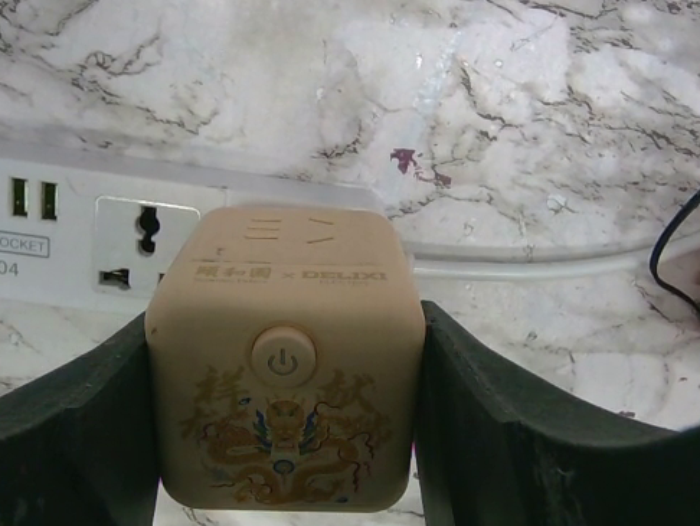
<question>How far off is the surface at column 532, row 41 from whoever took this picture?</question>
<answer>20.0 cm.</answer>
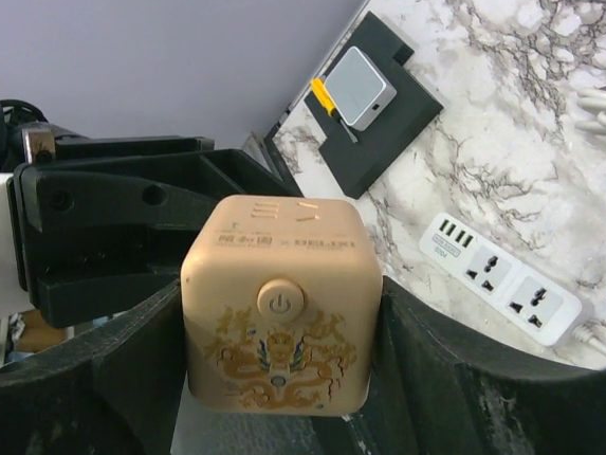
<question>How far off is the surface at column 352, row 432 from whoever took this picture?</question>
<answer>49.2 cm.</answer>
